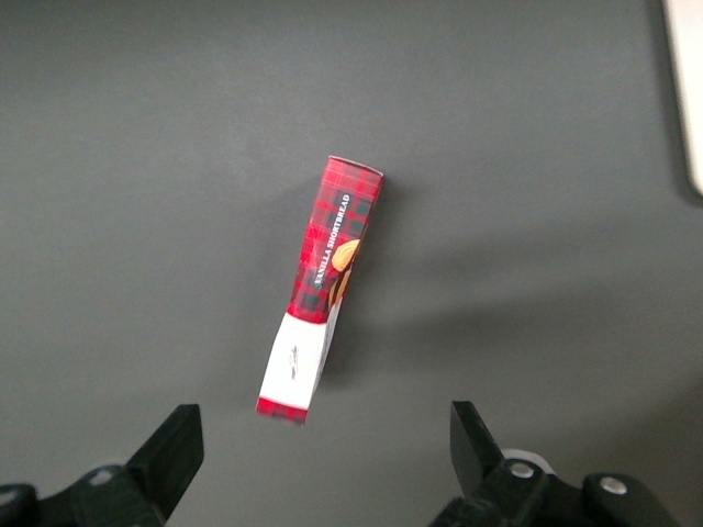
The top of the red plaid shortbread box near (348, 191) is 10.3 cm above the table.
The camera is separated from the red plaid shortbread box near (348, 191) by 29.9 cm.
